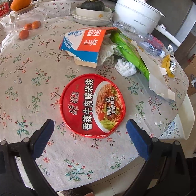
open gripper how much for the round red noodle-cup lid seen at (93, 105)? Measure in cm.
11 centimeters
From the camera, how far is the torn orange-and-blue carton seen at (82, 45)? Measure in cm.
18 centimeters
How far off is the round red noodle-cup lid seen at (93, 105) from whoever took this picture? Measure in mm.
159 millimeters
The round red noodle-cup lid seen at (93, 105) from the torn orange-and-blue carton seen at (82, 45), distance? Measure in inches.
5 inches
